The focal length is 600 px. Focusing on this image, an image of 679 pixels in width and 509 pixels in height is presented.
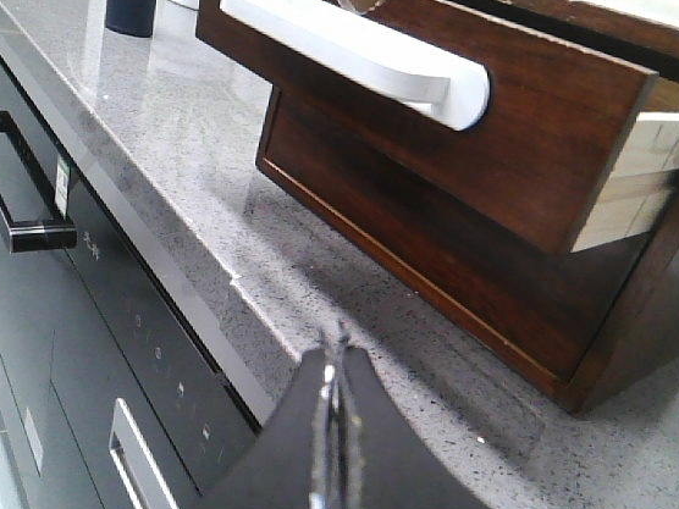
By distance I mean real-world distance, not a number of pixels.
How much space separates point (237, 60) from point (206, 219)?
4.58 inches

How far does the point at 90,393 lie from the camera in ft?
2.19

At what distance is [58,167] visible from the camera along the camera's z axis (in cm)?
70.9

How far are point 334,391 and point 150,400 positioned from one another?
0.48m

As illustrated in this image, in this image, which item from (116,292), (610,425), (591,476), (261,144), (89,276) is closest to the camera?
(591,476)

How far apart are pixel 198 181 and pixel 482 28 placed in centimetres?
29.8

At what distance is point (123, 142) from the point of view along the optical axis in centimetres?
52.1

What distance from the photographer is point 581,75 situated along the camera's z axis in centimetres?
22.9

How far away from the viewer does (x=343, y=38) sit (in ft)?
0.92

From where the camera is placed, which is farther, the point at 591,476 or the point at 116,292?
the point at 116,292

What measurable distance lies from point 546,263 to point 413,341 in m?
0.09

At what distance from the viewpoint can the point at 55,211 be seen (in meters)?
0.74

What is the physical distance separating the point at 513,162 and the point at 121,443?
49.9 centimetres

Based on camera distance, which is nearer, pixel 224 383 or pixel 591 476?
pixel 591 476

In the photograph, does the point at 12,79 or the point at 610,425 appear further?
the point at 12,79

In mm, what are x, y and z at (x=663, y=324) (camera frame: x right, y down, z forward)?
(187, 40, 352)

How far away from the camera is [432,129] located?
286mm

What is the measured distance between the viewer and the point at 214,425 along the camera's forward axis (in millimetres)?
432

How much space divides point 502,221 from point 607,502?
14.8 cm

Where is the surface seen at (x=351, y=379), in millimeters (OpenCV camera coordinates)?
(2, 20, 98)

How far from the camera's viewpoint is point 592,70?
0.23 metres

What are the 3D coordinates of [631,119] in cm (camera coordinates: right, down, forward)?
(10.8, -5.0, 22.0)

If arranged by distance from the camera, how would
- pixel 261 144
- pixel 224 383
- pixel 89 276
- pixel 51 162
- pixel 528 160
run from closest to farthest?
pixel 528 160 < pixel 224 383 < pixel 261 144 < pixel 89 276 < pixel 51 162
